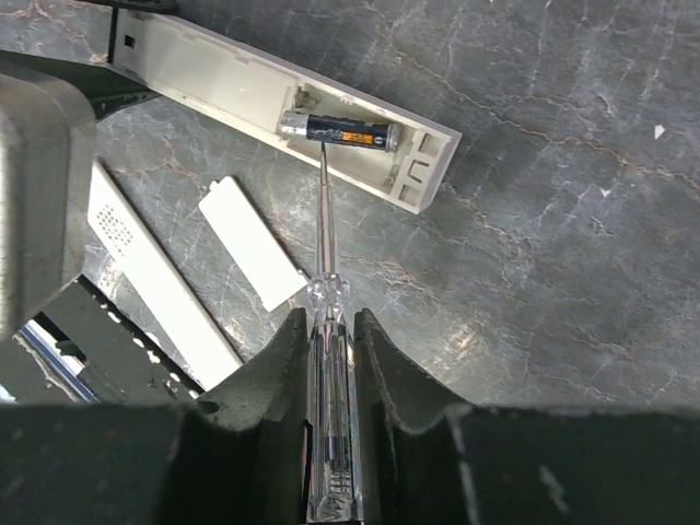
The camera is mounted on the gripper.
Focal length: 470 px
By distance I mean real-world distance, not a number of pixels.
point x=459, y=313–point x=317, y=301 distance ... 8.0 cm.
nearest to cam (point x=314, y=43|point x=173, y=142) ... Point x=314, y=43.
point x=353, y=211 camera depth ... 19.9 cm.
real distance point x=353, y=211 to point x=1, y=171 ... 14.4 cm.
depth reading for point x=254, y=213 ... 21.2 cm.
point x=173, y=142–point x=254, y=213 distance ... 5.6 cm.
